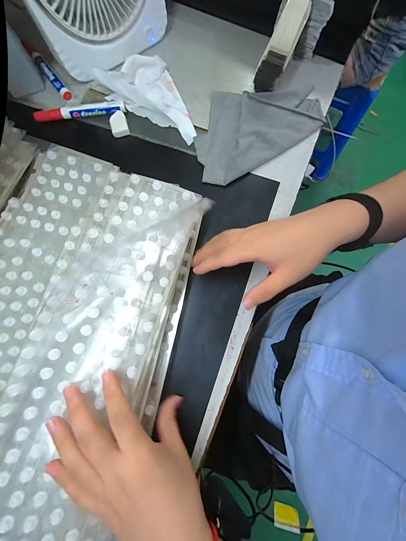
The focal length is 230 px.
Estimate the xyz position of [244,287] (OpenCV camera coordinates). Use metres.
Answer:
(0.057, 0.023, 0.311)

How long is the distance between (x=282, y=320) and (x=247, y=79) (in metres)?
0.411

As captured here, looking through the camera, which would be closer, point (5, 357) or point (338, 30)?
point (5, 357)

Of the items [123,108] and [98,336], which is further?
[123,108]

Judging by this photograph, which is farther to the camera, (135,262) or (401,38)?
(401,38)

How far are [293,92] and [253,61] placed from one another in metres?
0.095

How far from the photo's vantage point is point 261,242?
0.234 m

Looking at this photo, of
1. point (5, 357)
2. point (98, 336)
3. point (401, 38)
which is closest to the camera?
point (98, 336)

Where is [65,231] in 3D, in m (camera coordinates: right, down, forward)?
(-0.178, -0.051, 0.292)

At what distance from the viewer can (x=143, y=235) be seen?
26.4 cm

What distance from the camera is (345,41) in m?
0.364

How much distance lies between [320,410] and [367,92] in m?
1.220

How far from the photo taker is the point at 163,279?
251 millimetres

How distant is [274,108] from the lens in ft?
1.184

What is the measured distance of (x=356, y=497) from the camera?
16.2 cm

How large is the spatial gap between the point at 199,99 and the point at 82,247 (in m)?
0.317

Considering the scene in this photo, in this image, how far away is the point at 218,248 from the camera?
26.7 cm

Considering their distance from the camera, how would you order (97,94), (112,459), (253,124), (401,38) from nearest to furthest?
(112,459) < (253,124) < (97,94) < (401,38)

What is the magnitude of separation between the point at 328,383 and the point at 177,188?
269mm

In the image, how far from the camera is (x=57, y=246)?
28.5 centimetres

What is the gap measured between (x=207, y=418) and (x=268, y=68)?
490 millimetres

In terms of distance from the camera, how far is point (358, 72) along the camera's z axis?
828mm

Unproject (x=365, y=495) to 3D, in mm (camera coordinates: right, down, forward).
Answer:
(113, 157, 157)
